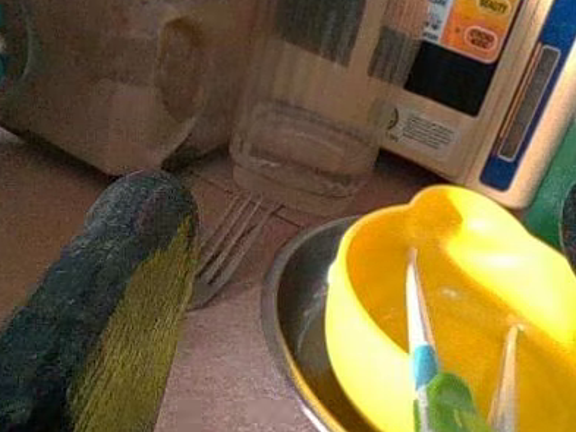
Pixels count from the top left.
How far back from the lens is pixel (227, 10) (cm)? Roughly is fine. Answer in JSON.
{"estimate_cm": 27}
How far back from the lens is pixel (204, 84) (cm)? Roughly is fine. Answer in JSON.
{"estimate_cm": 29}
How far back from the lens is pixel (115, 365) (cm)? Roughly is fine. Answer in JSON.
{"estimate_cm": 7}
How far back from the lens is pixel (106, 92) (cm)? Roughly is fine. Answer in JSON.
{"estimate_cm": 27}
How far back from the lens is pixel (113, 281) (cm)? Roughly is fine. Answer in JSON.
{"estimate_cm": 7}
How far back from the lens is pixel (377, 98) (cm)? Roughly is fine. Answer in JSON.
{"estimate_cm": 32}
